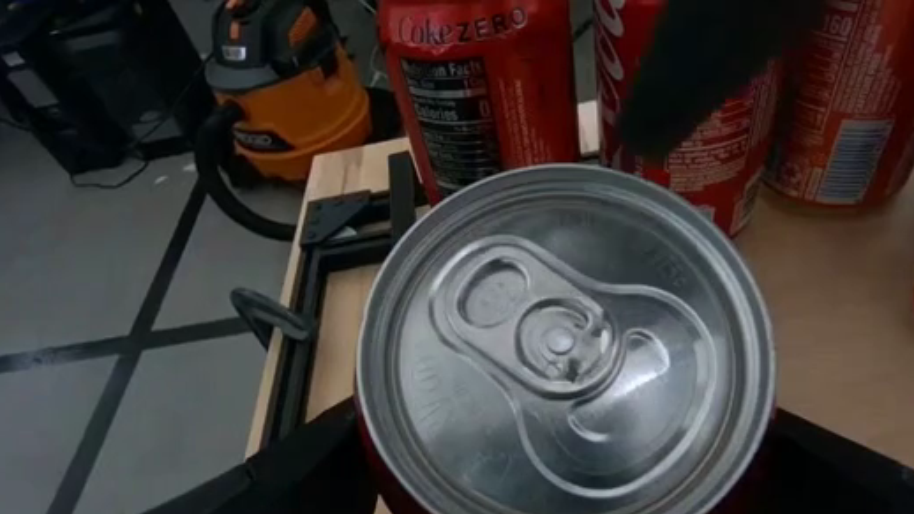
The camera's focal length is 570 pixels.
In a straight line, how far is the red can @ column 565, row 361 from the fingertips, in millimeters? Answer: Around 32 millimeters to the red can @ column 565, row 361.
